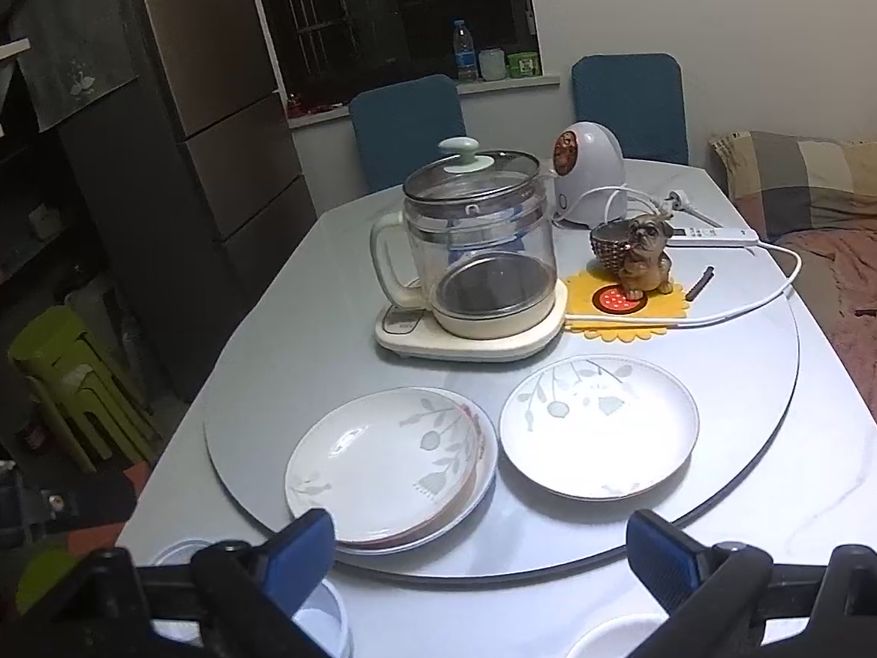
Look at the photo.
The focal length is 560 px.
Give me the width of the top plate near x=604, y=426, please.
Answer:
7.1 inches or so.
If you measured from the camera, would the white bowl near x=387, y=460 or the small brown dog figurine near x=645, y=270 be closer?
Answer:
I'd say the white bowl.
